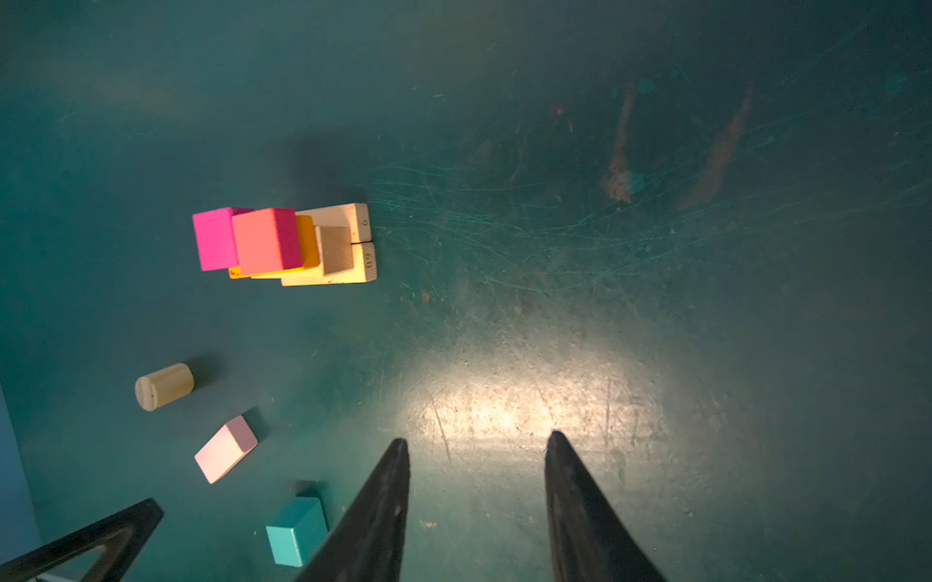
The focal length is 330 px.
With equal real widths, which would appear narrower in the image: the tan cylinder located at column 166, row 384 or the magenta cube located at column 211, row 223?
the tan cylinder
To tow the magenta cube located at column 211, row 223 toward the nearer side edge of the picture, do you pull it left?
yes
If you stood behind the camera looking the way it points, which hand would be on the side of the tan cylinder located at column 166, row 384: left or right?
left
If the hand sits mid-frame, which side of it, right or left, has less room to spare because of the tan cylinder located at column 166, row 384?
left
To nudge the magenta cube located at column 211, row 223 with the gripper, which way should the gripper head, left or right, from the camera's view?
left
